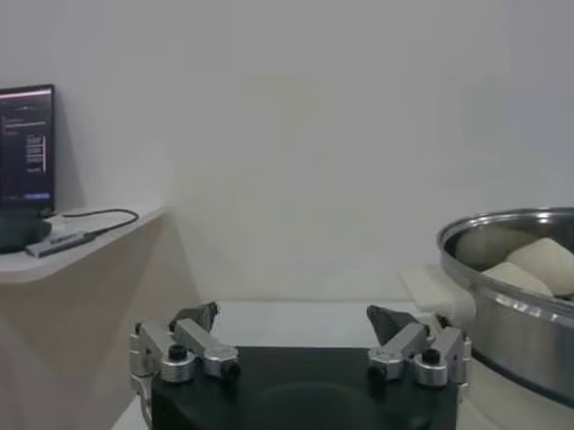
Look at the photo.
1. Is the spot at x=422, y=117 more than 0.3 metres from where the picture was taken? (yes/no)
yes
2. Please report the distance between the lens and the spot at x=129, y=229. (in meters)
Around 0.600 metres.
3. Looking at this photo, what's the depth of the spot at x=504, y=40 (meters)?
It's 0.618 metres away.
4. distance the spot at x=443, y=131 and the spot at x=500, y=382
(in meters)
They're about 0.466 metres apart.
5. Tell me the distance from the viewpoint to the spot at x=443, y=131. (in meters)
Roughly 0.656 metres.
